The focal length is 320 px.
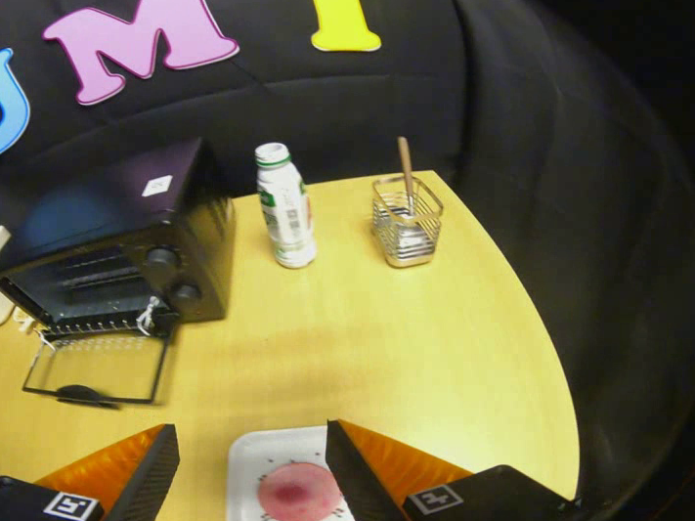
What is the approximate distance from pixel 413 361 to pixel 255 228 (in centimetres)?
36.4

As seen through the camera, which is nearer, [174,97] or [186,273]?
[186,273]

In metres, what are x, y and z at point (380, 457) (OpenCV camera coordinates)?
(0.019, 0.082, 0.099)

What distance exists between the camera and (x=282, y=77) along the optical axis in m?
0.55

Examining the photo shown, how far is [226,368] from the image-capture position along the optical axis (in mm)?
345

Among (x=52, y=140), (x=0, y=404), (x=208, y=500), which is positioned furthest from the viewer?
(x=52, y=140)

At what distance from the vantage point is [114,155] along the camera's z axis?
53.8 centimetres

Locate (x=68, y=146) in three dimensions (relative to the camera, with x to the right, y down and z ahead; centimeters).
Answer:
(-57.3, -32.7, 46.5)

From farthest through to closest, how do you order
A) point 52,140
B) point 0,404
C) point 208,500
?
point 52,140 > point 0,404 > point 208,500

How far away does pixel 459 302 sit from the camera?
1.303 ft

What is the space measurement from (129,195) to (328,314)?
0.975ft

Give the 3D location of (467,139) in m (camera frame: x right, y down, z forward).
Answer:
(0.353, -0.378, 0.780)

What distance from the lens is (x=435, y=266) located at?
44.6cm

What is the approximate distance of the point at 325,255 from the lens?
479 mm

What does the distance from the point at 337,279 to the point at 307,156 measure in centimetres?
41.8

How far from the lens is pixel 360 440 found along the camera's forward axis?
11.4 cm

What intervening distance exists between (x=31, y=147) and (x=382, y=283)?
2.642 feet

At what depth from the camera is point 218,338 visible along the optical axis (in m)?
0.38

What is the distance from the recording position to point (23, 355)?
334 millimetres

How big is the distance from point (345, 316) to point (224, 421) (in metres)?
0.20

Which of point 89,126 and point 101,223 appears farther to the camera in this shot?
point 89,126

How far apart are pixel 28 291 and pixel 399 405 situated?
54.7cm

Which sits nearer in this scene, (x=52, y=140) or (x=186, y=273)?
(x=186, y=273)
